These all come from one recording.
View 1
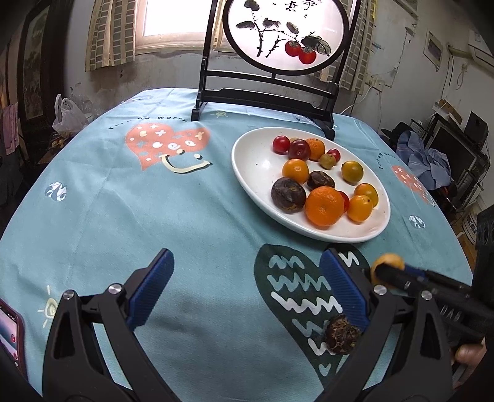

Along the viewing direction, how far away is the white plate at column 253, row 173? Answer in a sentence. Its depth is about 270 mm.
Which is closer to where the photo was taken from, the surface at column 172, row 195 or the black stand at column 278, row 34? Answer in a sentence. The surface at column 172, row 195 is the nearer one.
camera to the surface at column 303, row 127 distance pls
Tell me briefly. Around 456 mm.
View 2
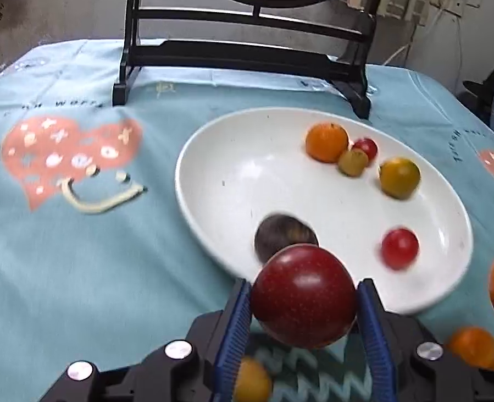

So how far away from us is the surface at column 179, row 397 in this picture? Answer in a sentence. The depth is 69 mm.
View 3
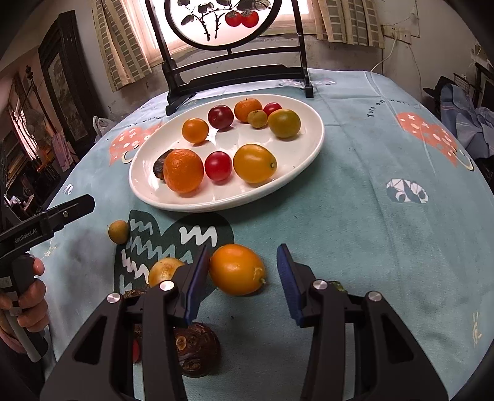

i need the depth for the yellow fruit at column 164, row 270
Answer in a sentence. I'd say 119 mm.
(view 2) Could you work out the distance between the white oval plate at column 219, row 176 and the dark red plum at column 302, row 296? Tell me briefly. Looks like 204 mm.
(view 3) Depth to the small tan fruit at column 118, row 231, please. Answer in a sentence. That's 175 mm.
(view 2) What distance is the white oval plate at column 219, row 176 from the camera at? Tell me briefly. Close to 297 mm.
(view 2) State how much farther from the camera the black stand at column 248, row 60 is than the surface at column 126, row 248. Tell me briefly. Estimated 232 mm.
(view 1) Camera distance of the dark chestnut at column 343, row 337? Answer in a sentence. Its depth is about 114 mm.
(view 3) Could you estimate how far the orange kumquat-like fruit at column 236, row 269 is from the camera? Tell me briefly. 115 mm or so.
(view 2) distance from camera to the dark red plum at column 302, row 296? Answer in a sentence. Its depth is about 104 mm.
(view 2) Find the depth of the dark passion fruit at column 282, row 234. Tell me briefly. Around 222 mm.
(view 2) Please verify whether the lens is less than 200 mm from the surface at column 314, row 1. No.
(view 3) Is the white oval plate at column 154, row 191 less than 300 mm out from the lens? Yes.
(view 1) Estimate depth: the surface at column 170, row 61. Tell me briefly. Roughly 809 mm from the viewpoint.
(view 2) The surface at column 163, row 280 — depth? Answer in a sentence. The depth is 217 mm.
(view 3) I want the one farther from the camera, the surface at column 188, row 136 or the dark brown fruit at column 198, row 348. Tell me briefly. Looks like the surface at column 188, row 136.
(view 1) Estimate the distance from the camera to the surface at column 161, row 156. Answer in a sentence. It's 267 mm away.
